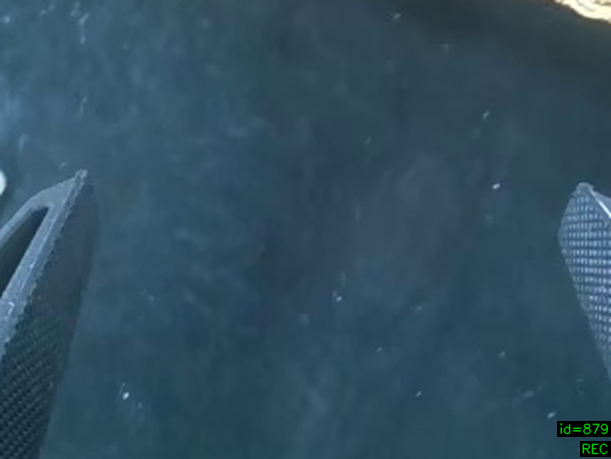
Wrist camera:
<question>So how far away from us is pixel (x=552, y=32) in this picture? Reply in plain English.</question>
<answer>Roughly 10.0 in.</answer>
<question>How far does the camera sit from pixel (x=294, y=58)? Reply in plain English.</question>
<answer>Around 10.6 in.</answer>
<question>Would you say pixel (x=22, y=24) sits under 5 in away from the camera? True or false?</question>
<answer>False.</answer>
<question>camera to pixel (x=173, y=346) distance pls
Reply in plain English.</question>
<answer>Maybe 11.1 in.</answer>
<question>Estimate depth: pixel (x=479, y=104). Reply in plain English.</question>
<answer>Somewhere near 10.2 in.</answer>
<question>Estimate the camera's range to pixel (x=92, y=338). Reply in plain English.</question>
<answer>Depth: 11.3 in.</answer>
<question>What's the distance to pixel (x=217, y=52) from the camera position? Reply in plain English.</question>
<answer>Depth: 10.9 in.</answer>
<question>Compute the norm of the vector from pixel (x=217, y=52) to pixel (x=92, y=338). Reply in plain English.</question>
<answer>The distance is about 5.5 in.</answer>
